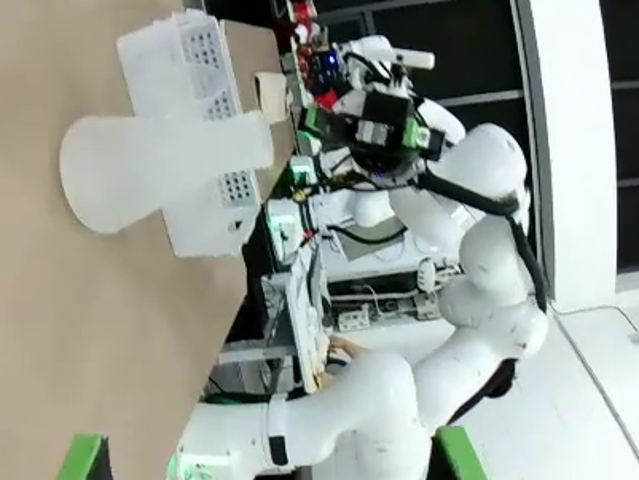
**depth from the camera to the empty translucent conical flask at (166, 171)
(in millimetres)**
443 mm

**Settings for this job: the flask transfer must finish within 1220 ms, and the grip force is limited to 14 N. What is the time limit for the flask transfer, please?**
The time limit for the flask transfer is 1220 ms.

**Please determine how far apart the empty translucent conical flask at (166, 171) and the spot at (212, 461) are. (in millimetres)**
573 mm

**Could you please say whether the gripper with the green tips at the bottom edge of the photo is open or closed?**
The gripper is open, with its two green tips well apart.

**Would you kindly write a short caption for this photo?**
A pale flask-shaped container and a white perforated rack on a brown tabletop, with white robot arms nearby.

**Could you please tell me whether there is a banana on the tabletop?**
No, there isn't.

